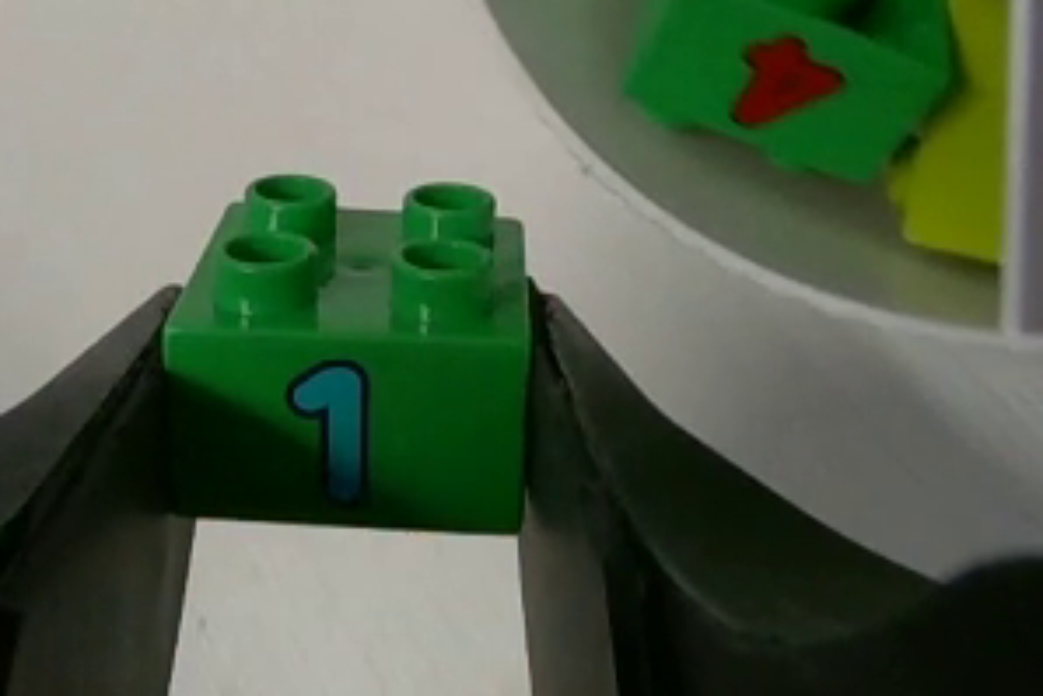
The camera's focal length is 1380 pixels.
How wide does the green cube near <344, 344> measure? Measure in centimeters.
Roughly 3 centimeters.
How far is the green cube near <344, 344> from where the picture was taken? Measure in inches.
That's 5 inches.
